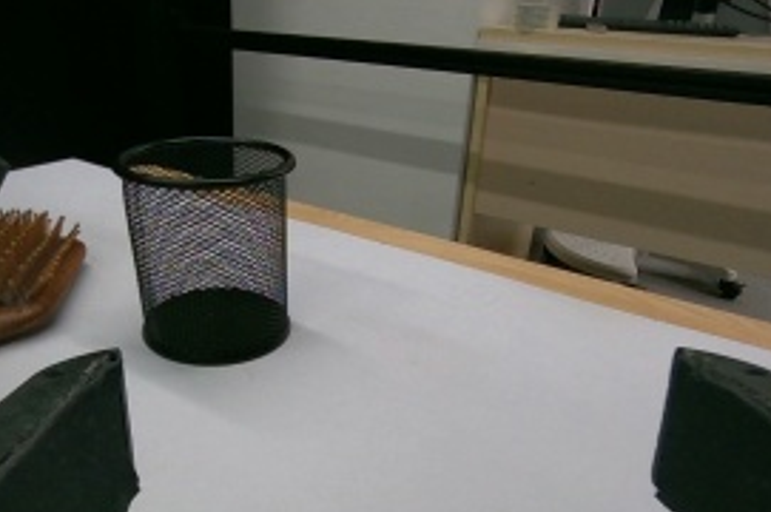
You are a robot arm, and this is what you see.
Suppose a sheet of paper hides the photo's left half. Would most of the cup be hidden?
Yes.
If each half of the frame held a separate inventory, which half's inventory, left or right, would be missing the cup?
Right.
